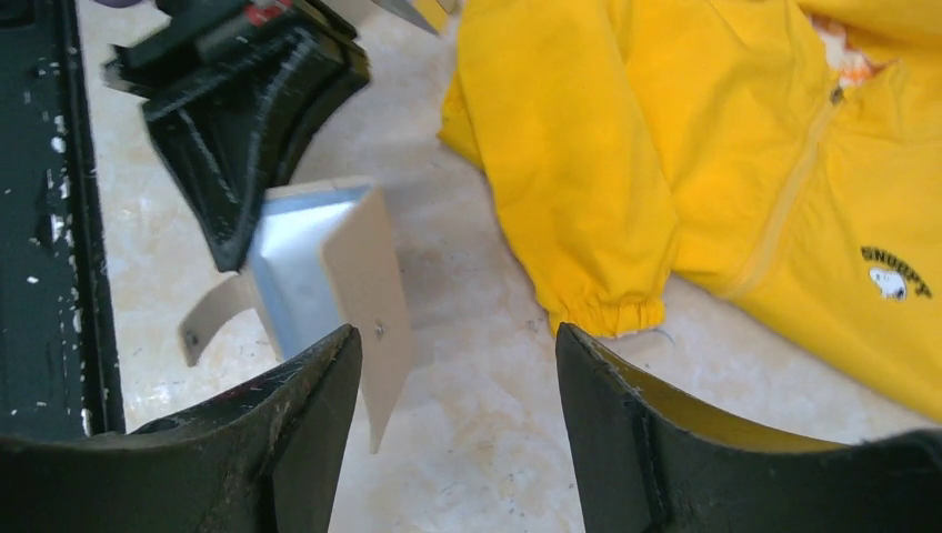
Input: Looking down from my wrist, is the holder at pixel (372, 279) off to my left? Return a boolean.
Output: true
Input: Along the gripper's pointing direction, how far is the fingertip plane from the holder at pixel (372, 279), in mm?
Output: 67
